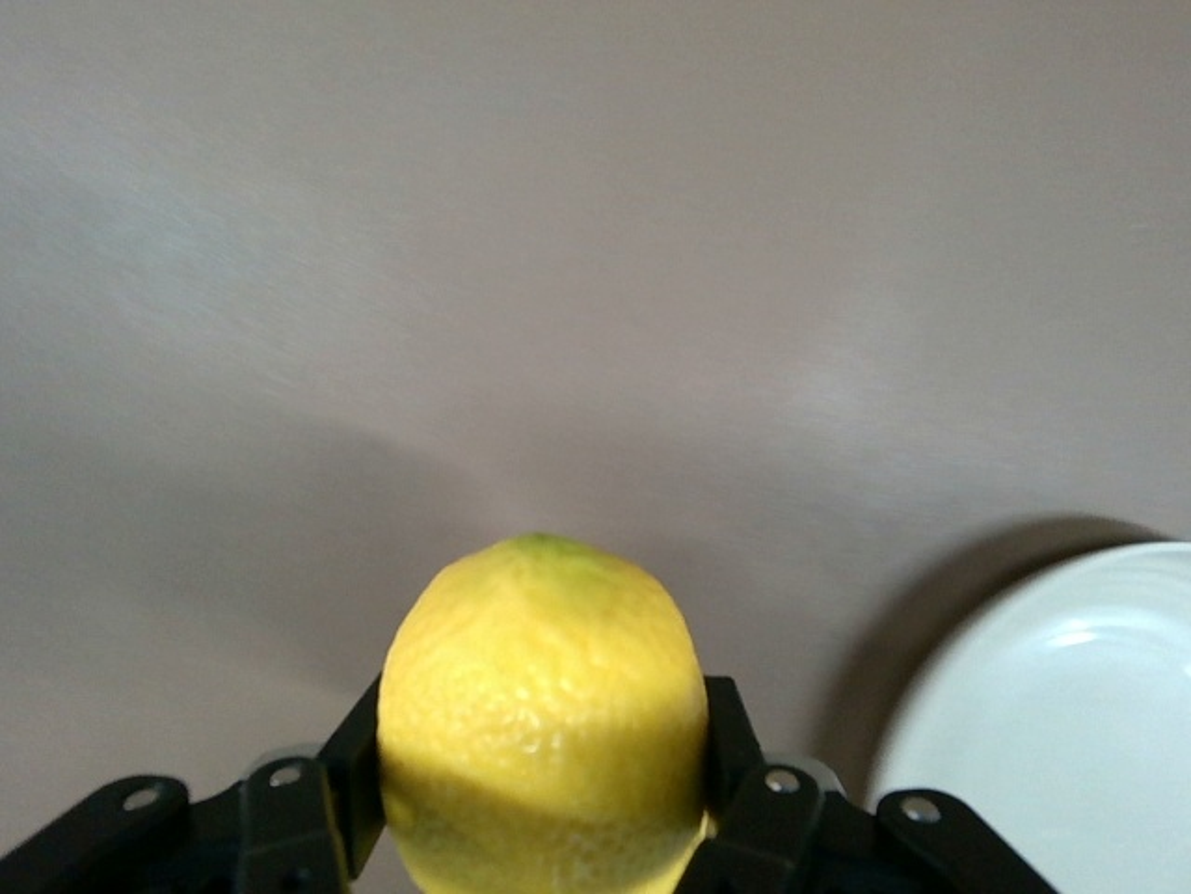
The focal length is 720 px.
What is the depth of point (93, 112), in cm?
20.3
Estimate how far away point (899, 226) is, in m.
0.236
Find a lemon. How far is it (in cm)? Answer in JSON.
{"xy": [544, 719], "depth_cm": 10.9}
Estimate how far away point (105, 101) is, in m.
0.203
